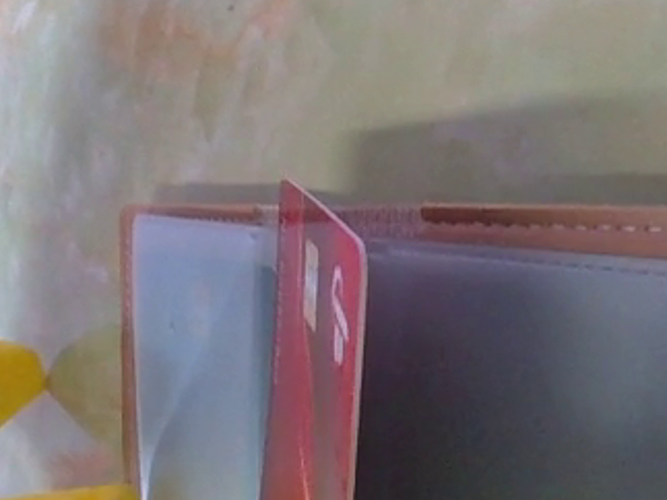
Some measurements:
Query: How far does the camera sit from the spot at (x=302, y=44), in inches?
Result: The spot at (x=302, y=44) sits about 5.9 in away.
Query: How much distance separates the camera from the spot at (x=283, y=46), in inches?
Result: 6.1 in from the camera.
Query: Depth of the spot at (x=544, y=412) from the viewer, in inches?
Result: 3.8 in.
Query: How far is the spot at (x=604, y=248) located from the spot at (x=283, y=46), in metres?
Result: Best guess: 0.084 m.
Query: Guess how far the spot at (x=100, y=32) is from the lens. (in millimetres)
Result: Maybe 234 mm.
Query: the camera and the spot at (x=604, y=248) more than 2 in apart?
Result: yes
